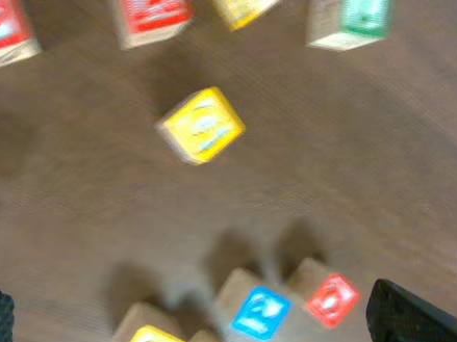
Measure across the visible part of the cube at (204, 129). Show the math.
Actual size ≈ 3.4 cm
Endpoints: (182, 101), (221, 150)
Size in the image = √((221 − 182)² + (150 − 101)²) = 63 px
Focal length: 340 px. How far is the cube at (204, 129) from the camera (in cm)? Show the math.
Depth = focal length × actual size / size in the image = 340 × 3.4 / 63 = 18.3 cm
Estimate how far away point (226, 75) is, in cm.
21.4
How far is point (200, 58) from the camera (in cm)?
20.8
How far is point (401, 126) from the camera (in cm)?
25.2
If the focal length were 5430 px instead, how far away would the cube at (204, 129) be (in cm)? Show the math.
Depth = focal length × actual size / size in the image = 5430 × 3.4 / 63 = 293.0 cm
